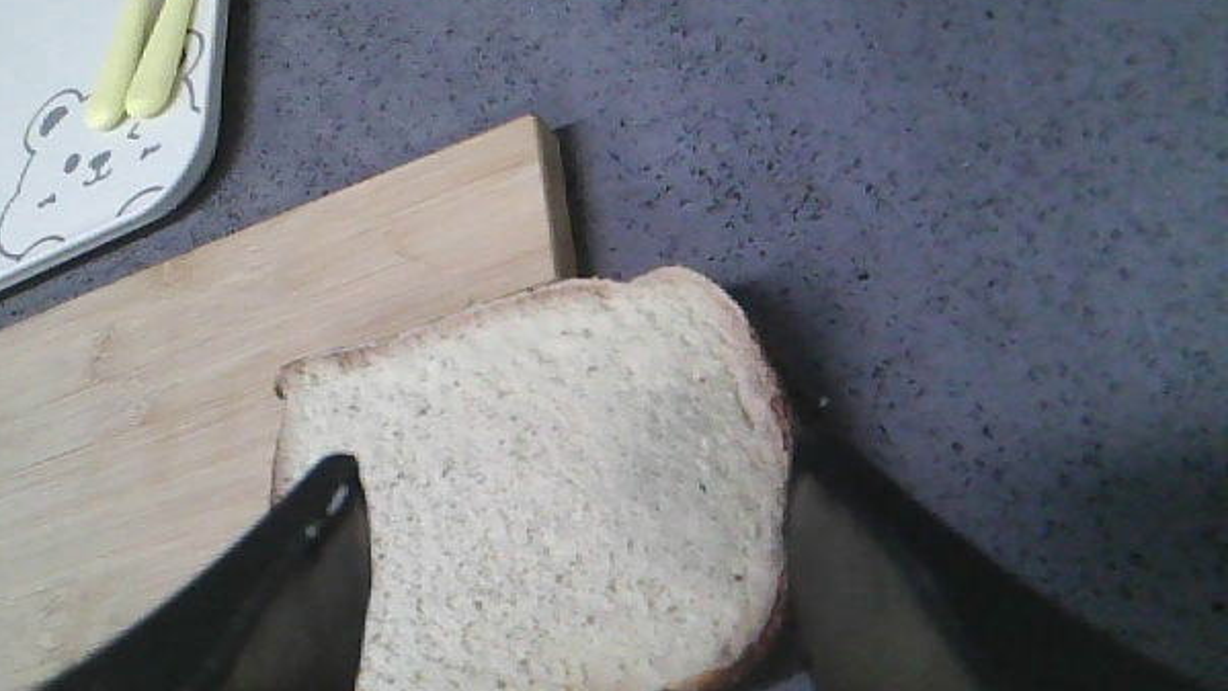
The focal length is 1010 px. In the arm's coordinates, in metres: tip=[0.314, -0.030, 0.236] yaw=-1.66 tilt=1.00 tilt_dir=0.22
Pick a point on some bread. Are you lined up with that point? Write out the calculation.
Bread: pixel (568, 448)
Spot straight below the gripper: (859, 687)
Offset right in the image ≈ -0.052 m
Offset up in the image ≈ 0.052 m
Image right, in the arm's axes = (cos(yaw), sin(yaw)) = (cos(-1.66), sin(-1.66)) = (-0.089, -0.996)
Image up, in the arm's axes = (-sin(yaw), cos(yaw)) = (0.996, -0.089)
Move = offset right × image right + offset up × image up = -0.052 × (-0.089, -0.996) + 0.052 × (0.996, -0.089) = (0.056, 0.047) m
Target = tip + move = (0.314, -0.030) + (0.056, 0.047) = (0.370, 0.017) m
Length of the move = √(0.056² + 0.047²) = 0.073 m
Lined up (within 0.02 m)? 0.073 ≥ 0.02, so no
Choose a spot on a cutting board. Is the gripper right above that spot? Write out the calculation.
Cutting board: pixel (95, 437)
Spot straight below the gripper: (859, 687)
Offset right in the image ≈ -0.232 m
Offset up in the image ≈ 0.093 m
Image right, in the arm's axes = (cos(yaw), sin(yaw)) = (cos(-1.66), sin(-1.66)) = (-0.089, -0.996)
Image up, in the arm's axes = (-sin(yaw), cos(yaw)) = (0.996, -0.089)
Move = offset right × image right + offset up × image up = -0.232 × (-0.089, -0.996) + 0.093 × (0.996, -0.089) = (0.113, 0.223) m
Target = tip + move = (0.314, -0.030) + (0.113, 0.223) = (0.427, 0.193) m
Length of the move = √(0.113² + 0.223²) = 0.250 m
Lined up (within 0.02 m)? 0.250 ≥ 0.02, so no
